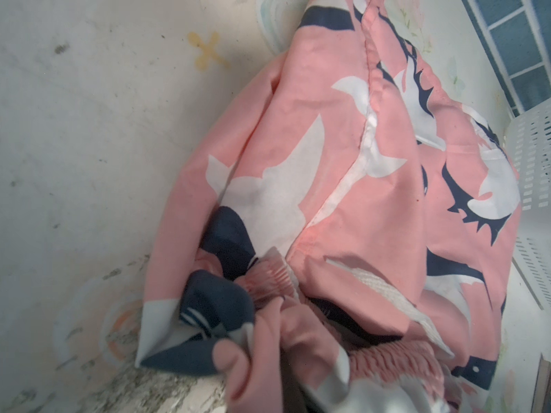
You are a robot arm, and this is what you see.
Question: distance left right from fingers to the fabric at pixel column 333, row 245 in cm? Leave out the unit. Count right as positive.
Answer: 3.7

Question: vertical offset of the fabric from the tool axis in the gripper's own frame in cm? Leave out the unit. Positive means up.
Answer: 1.7

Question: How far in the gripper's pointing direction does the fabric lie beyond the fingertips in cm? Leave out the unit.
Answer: 4.5

